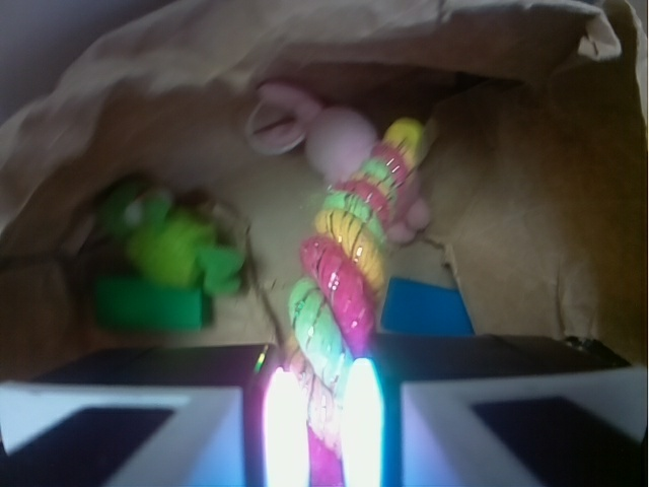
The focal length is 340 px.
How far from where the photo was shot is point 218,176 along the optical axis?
0.174 m

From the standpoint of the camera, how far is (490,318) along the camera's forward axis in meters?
0.170

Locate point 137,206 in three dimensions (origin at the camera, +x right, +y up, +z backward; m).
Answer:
(-0.076, 0.018, -0.146)

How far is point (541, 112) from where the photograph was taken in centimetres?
15.2

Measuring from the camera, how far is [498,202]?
0.173 meters

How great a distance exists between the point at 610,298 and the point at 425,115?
0.417 ft

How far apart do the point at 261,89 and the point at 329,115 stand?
0.033 m

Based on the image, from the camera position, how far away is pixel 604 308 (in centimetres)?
15.1

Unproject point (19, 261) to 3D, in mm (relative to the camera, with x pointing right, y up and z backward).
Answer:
(-122, -6, -132)

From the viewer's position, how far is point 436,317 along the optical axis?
173 mm

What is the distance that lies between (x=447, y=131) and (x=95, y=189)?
17.0 centimetres

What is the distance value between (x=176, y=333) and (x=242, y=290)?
4.0 centimetres

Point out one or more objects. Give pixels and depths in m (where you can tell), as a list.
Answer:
- pink plush [330,137]: 0.152 m
- rope [345,294]

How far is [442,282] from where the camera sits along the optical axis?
17.8 centimetres

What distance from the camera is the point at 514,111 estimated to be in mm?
160
